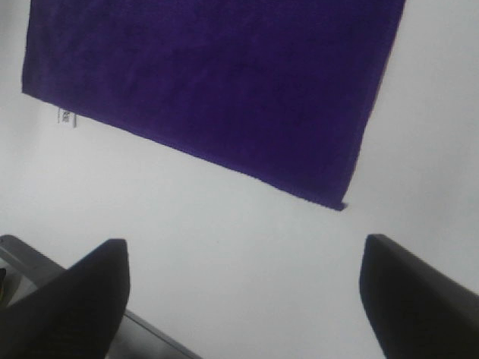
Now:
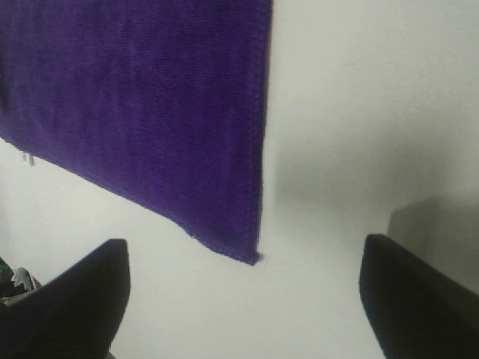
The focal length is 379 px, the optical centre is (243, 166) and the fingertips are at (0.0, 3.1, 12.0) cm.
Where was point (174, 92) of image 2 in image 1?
[292, 78]
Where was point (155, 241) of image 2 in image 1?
[232, 196]
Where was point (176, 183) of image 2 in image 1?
[273, 149]
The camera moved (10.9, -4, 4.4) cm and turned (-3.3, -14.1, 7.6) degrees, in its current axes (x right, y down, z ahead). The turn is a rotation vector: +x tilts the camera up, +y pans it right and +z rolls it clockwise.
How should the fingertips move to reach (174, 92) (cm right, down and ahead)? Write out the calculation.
Match in image 1: (292, 78)
Lens distortion: small
With the camera's turn undone = (292, 78) rotated by (3.3, 14.1, -7.6) degrees = (378, 36)
Disparity in x = 378 - 174 = 204 px
Pixels from centre = 378 - 243 = 135 px
Depth = (focal length * move right - pixels from centre * move ahead) / disparity = (379 * 10.9 - 135 * 4.4) / 204 = (4131.1 - 594) / 204 = 3537.1 / 204 = 17.3 cm
Right of the camera = (x - centre x) * depth / focal length = (174 - 243) * 17.3 / 379 = -3.1 cm
Down from the camera = (y - centre y) * depth / focal length = (92 - 166) * 17.3 / 379 = -3.4 cm
Offset = (right, down, depth) - fingertips = (-3.1, -3.4, 17.3) - (0.0, 3.1, 12.0) = (-3.1, -6.5, 5.3) cm
Would closing now pinch that exact spot? no
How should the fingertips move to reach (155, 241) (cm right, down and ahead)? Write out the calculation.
Match in image 1: (232, 196)
Lens distortion: small
With the camera's turn undone = (232, 196) rotated by (3.3, 14.1, -7.6) degrees = (329, 169)
Disparity in x = 329 - 155 = 174 px
Pixels from centre = 329 - 243 = 86 px
Depth = (focal length * move right - pixels from centre * move ahead) / disparity = (379 * 10.9 - 86 * 4.4) / 174 = (4131.1 - 378.4) / 174 = 3752.7 / 174 = 21.6 cm
Right of the camera = (x - centre x) * depth / focal length = (155 - 243) * 21.6 / 379 = -5.0 cm
Down from the camera = (y - centre y) * depth / focal length = (241 - 166) * 21.6 / 379 = 4.3 cm
Offset = (right, down, depth) - fingertips = (-5.0, 4.3, 21.6) - (0.0, 3.1, 12.0) = (-5.0, 1.2, 9.6) cm
Would closing now pinch that exact spot? no
